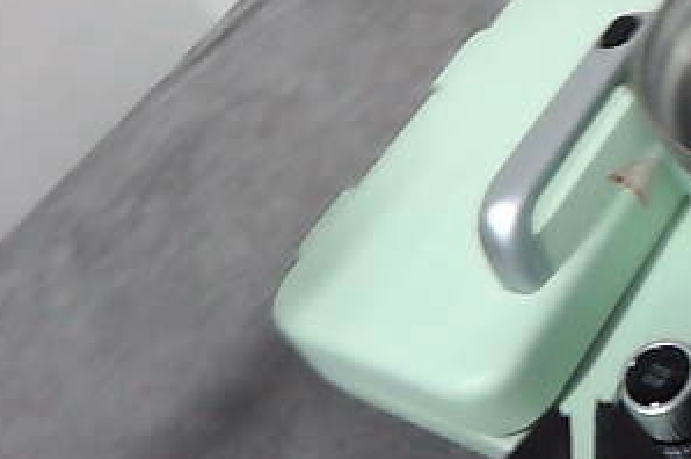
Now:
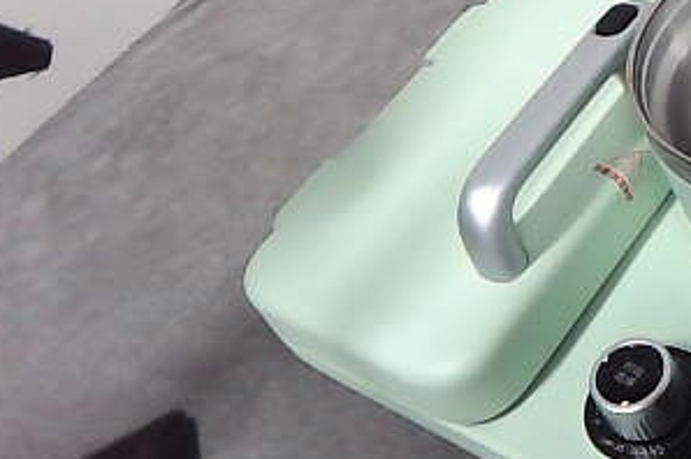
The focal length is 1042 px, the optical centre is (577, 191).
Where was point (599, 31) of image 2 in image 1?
[604, 44]
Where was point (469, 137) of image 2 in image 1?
[484, 157]
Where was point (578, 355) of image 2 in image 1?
[606, 361]
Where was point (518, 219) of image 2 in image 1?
[537, 231]
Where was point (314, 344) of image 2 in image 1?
[345, 368]
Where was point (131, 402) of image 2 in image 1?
[167, 441]
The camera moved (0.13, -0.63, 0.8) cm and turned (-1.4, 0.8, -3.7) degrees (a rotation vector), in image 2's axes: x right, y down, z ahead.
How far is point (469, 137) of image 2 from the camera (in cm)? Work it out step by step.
Same point in image 1: (484, 157)
Lens distortion: small
With the camera's turn undone = (484, 157) rotated by (1.4, -0.8, 3.7) degrees = (472, 125)
Parallax in y = 125 - 137 = -12 px
Pixels from centre = 125 - 191 = -66 px
Depth = (focal length * move down - pixels from centre * move ahead) / parallax = (1042 * (-0.63) - (-66) * 0.8) / (-12) = (-656.46 - (-52.8)) / (-12) = -603.66 / (-12) = 50.3 cm
